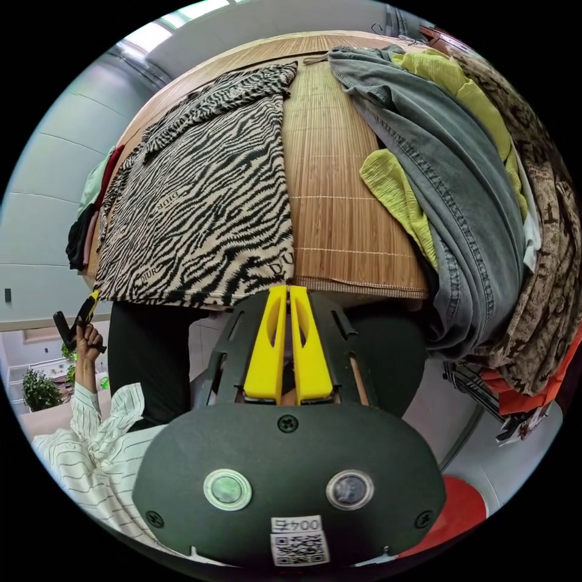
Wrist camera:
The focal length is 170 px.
What's nearer the camera in this picture, the spot at 404,256 or the spot at 140,275?
Answer:
the spot at 404,256
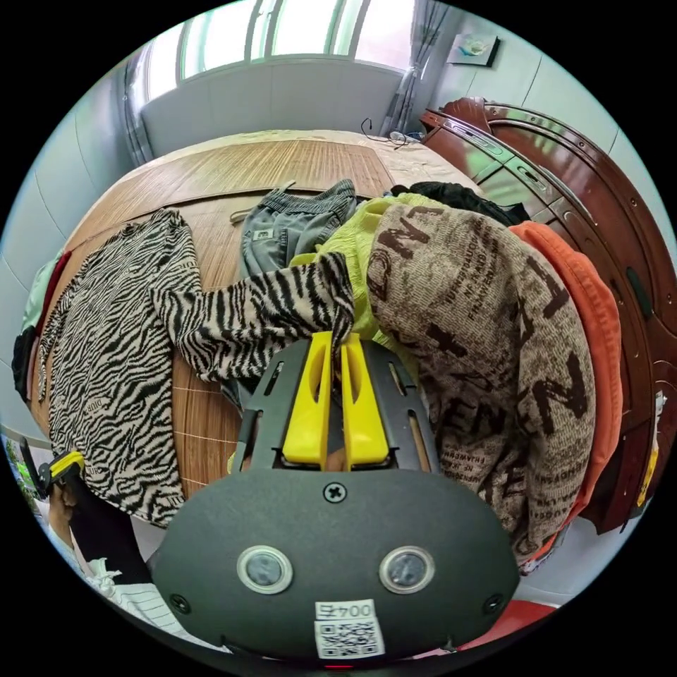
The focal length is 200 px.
What's nearer the camera in this picture, the spot at 185,255 or the spot at 443,189?
Answer:
the spot at 185,255
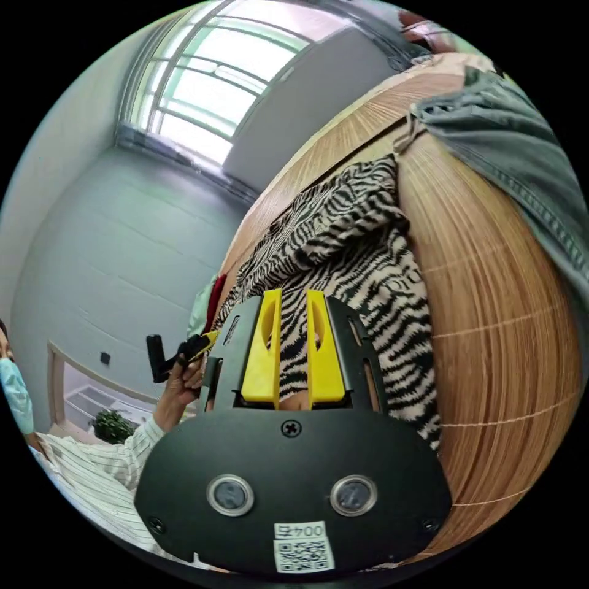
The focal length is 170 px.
What's nearer the camera in this picture, the spot at 386,215 or the spot at 373,152?
Answer:
the spot at 386,215
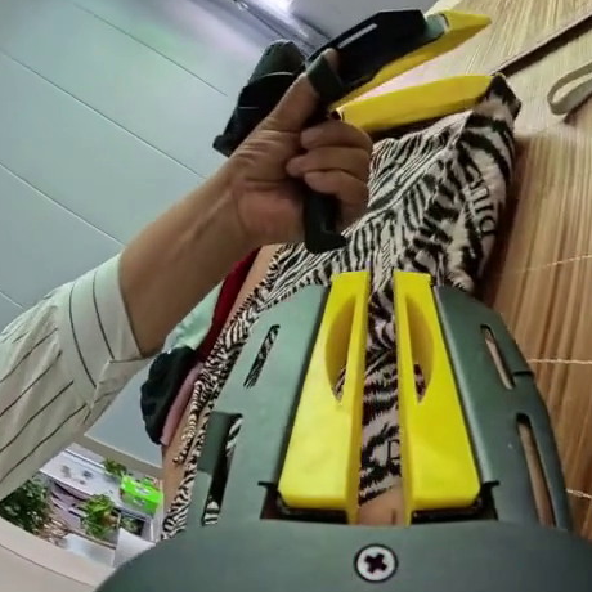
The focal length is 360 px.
What's nearer the camera in this picture, the spot at 485,445 or the spot at 255,31?
Answer:
the spot at 485,445
